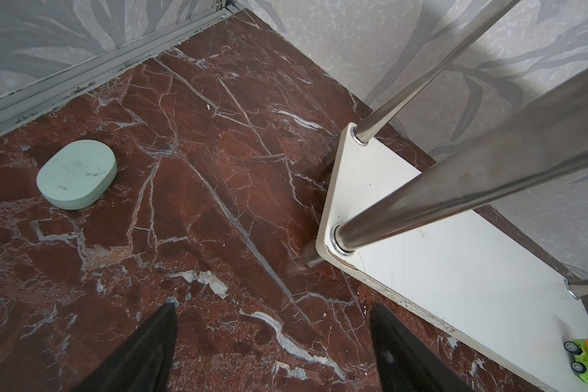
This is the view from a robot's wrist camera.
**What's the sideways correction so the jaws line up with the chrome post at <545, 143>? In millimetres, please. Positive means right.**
+120

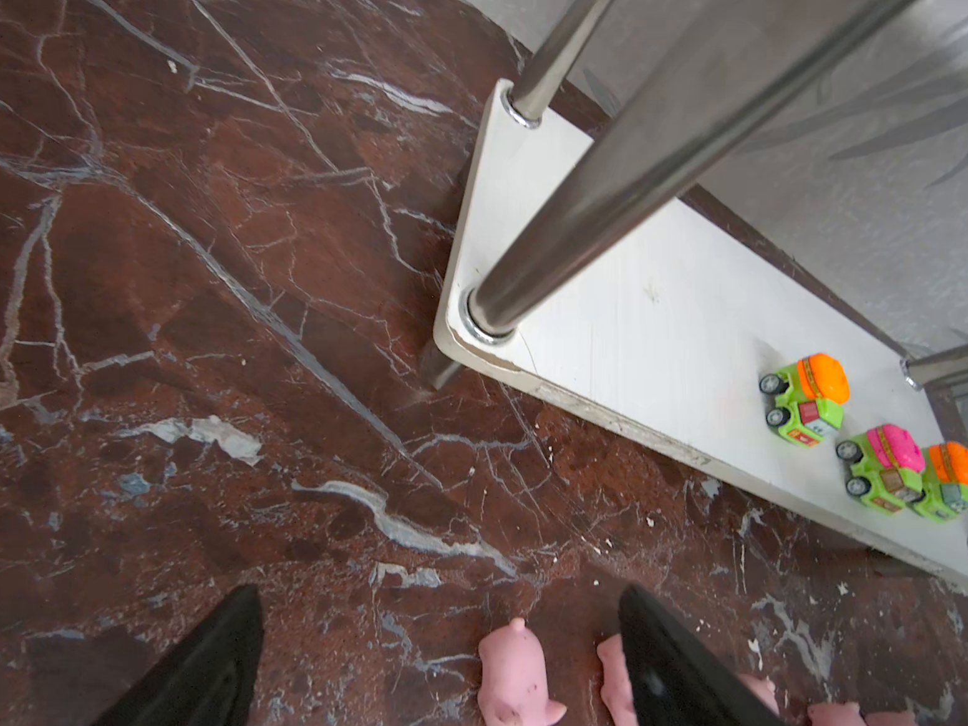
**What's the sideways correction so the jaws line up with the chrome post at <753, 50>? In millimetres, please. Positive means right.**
+68

